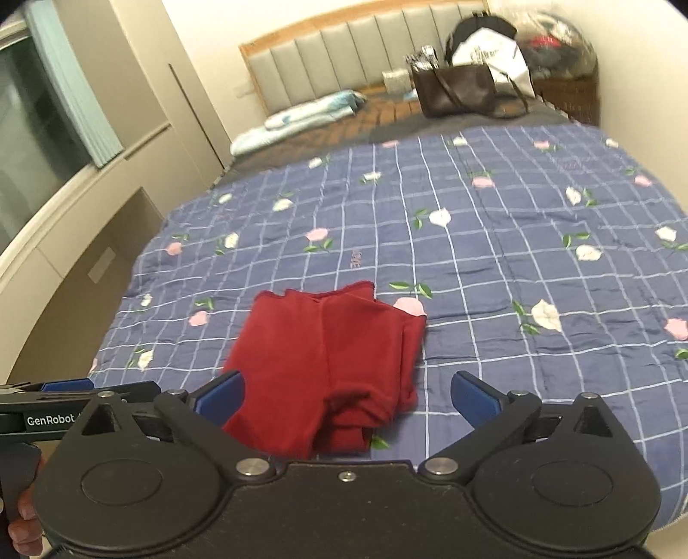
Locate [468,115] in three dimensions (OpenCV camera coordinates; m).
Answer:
(0.430, -0.652, 0.964)

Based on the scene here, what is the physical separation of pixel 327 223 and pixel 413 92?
1047 mm

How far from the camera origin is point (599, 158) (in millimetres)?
562

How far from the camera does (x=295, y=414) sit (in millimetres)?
340

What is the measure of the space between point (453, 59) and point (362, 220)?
3.728 feet

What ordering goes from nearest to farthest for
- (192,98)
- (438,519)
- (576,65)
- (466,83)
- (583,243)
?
1. (438,519)
2. (583,243)
3. (466,83)
4. (576,65)
5. (192,98)

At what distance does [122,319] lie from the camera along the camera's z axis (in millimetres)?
711

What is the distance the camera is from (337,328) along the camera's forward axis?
1.399ft

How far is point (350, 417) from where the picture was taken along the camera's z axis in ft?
1.112

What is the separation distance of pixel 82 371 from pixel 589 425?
6.445 feet

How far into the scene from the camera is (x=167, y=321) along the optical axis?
64.3cm

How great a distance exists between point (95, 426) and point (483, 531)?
98 millimetres

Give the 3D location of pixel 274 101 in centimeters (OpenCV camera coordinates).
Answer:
(-45.3, -118.9, 165.9)

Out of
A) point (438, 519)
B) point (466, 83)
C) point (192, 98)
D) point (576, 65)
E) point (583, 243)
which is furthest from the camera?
point (192, 98)

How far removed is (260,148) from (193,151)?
68.9 cm

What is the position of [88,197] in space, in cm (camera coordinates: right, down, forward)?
(-112.6, -43.1, 100.1)

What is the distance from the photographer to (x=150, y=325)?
0.653 meters

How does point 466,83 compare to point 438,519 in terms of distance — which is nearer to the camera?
point 438,519

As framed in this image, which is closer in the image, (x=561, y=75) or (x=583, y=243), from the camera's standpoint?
(x=583, y=243)

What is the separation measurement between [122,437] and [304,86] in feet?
6.551

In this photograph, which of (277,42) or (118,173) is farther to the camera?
(277,42)

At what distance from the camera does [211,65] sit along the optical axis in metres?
1.667

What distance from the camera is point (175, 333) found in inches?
23.89
